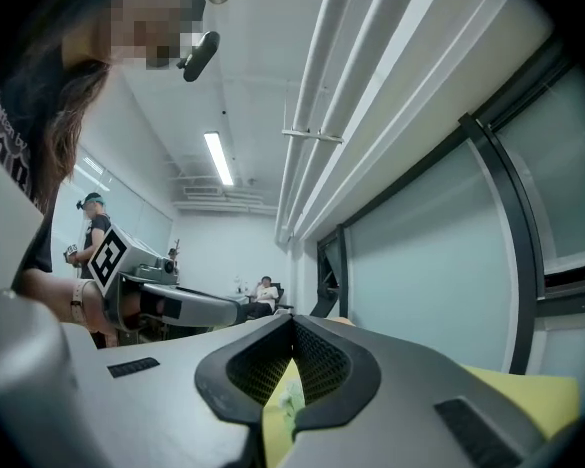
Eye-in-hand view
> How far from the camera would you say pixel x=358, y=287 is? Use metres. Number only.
1.58
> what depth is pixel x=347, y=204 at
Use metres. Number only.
1.44
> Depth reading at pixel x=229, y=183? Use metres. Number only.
2.67
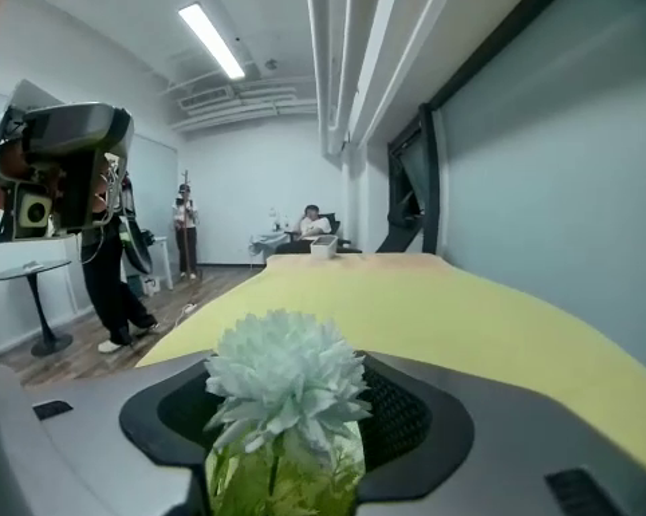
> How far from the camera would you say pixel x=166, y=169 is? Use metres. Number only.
2.63
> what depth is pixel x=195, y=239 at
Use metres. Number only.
2.75
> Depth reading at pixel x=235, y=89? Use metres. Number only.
2.31
